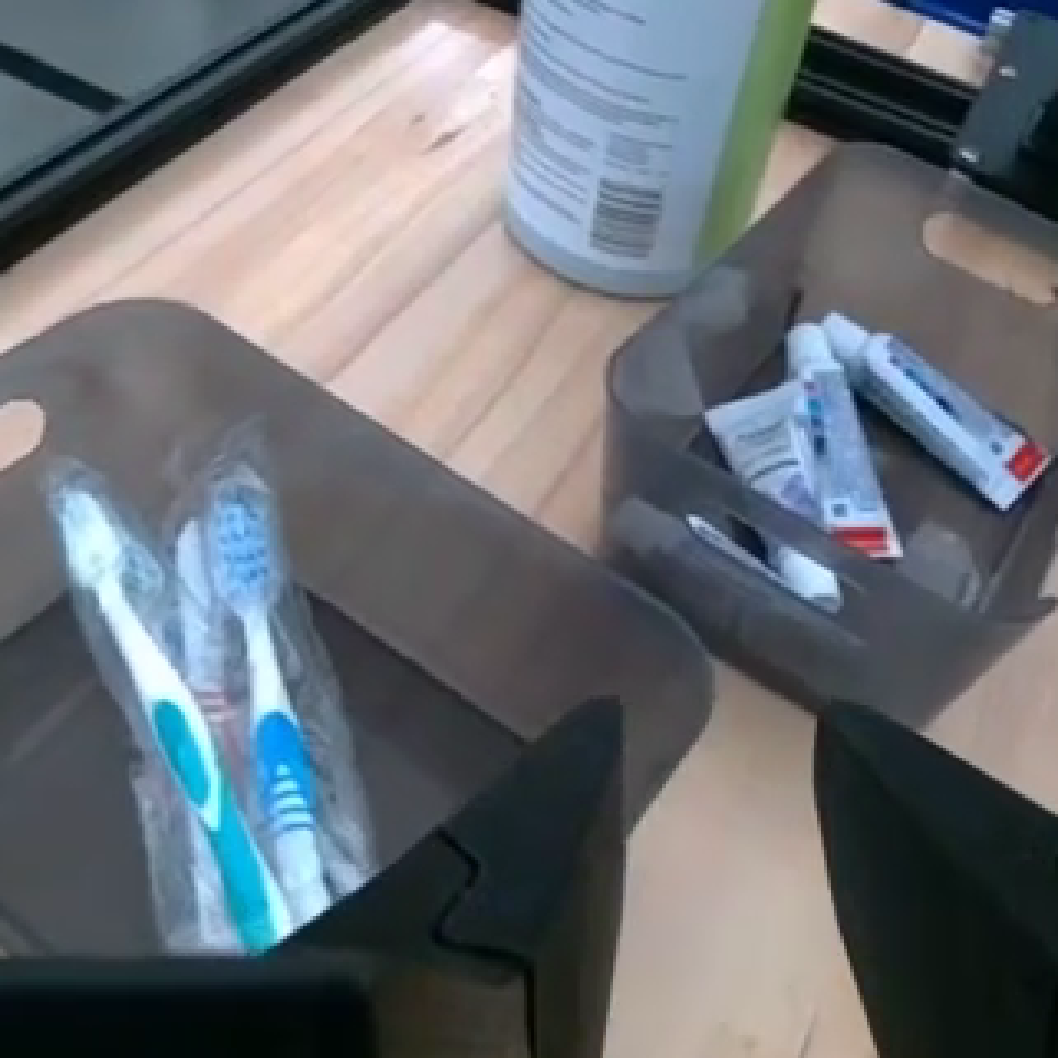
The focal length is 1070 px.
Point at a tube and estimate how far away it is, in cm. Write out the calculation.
Location: (973, 443)
Endpoints: (824, 318), (1028, 486)
Apparent span = √((1028 − 824)² + (486 − 318)²) = 264 px
True span ≈ 10.1 cm
Distance from the camera = focal length × true span / apparent span = 1070 × 10.1 / 264 = 40.9 cm
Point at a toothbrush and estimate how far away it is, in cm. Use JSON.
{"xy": [97, 548], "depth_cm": 27.3}
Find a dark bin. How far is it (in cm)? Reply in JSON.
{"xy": [1049, 331], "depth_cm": 41.2}
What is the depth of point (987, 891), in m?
0.066
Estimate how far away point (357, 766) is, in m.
0.297
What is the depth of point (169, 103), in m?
0.445
